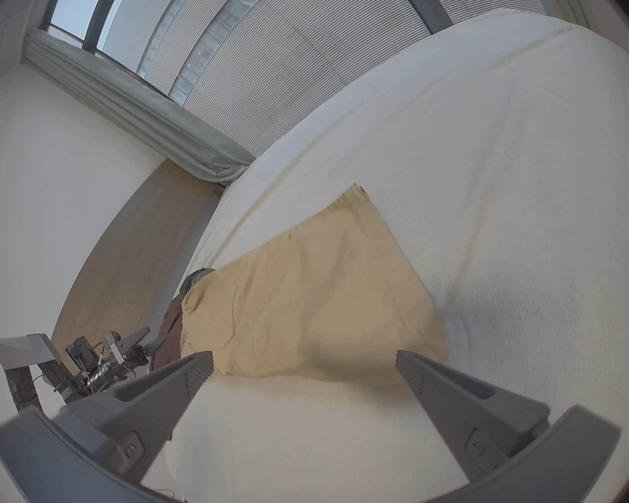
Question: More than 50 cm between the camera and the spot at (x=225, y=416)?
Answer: No

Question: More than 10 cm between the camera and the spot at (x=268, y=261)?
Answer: Yes

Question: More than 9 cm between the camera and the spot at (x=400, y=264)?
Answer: Yes

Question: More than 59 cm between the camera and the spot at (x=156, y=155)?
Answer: Yes

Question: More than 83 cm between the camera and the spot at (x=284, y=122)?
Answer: Yes

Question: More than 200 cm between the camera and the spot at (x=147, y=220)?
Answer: No

